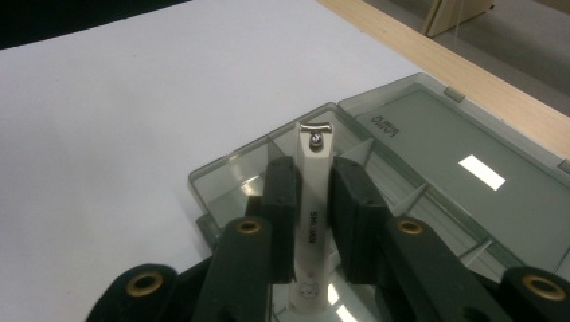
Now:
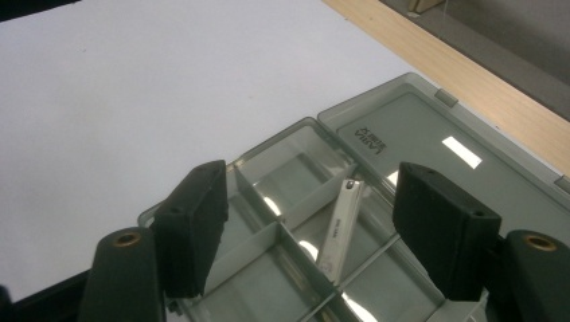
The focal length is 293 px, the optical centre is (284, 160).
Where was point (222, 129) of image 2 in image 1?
[253, 118]
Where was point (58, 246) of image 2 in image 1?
[115, 206]
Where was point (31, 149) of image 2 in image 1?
[92, 131]
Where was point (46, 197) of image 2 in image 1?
[104, 169]
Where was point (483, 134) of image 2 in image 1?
[489, 125]
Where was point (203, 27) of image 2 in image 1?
[235, 37]
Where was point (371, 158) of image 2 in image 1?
[386, 140]
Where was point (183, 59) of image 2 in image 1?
[218, 62]
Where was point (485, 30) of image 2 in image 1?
[497, 52]
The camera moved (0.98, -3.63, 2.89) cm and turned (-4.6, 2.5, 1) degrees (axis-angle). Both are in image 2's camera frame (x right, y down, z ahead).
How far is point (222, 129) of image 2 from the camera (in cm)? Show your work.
In image 1: (253, 118)
Lens distortion: small
Without the rotation = (253, 118) rotated by (4.6, -2.5, -1) degrees = (238, 94)
Shift in y = 94 - 129 = -35 px
Pixels from centre = 94 - 160 = -66 px
Depth = (focal length * move down - pixels from centre * move ahead) / shift = (293 * (-3.63) - (-66) * 2.89) / (-35) = (-1063.59 - (-190.74)) / (-35) = -872.85 / (-35) = 24.9 cm
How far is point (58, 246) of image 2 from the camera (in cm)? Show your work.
In image 1: (115, 206)
Lens distortion: small
Without the rotation = (115, 206) rotated by (4.6, -2.5, -1) degrees = (100, 186)
Shift in y = 186 - 246 = -60 px
Pixels from centre = 186 - 160 = 26 px
Depth = (focal length * move down - pixels from centre * move ahead) / shift = (293 * (-3.63) - 26 * 2.89) / (-60) = (-1063.59 - 75.14) / (-60) = -1138.73 / (-60) = 19.0 cm
